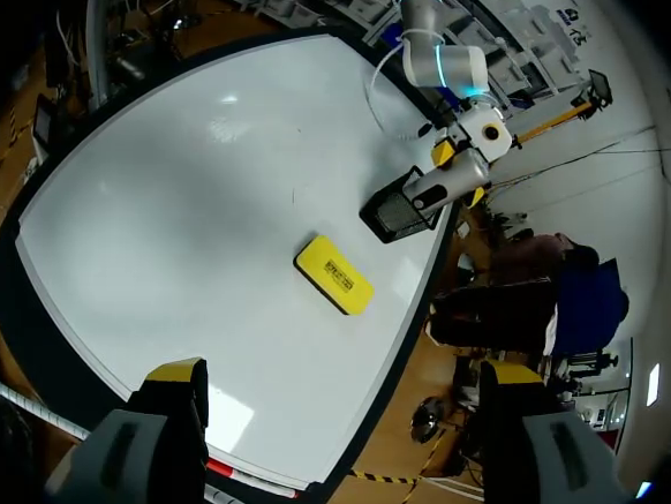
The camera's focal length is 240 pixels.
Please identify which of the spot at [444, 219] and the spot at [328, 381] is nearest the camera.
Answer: The spot at [328, 381]
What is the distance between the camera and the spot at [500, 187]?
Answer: 216.4 cm
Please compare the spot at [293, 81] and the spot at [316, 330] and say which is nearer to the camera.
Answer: The spot at [316, 330]
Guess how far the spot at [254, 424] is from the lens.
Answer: 22.6 cm
